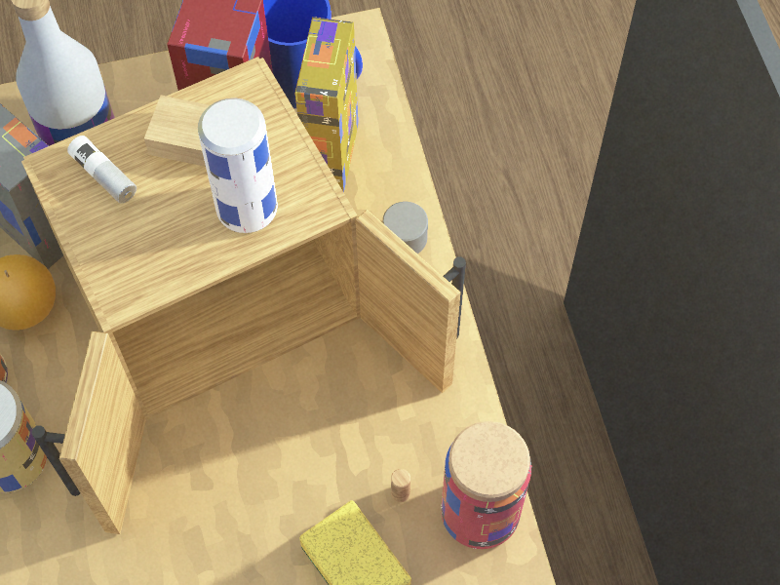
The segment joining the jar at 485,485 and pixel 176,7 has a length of 5.9 ft.
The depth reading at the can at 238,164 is 3.6 ft.
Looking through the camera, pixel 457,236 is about 8.2 ft away.
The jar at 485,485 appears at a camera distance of 3.8 ft.
